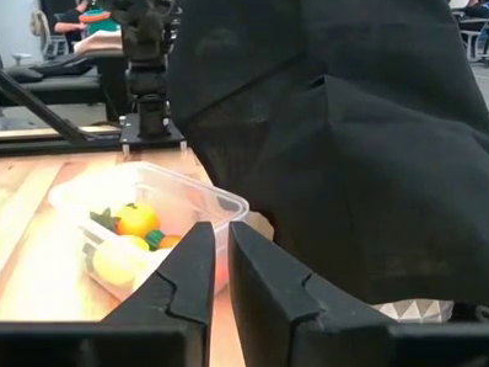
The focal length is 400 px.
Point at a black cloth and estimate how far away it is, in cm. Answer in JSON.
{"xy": [331, 115], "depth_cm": 28.1}
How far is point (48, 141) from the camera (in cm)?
76.9
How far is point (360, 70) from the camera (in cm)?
30.1
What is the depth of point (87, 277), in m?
0.409
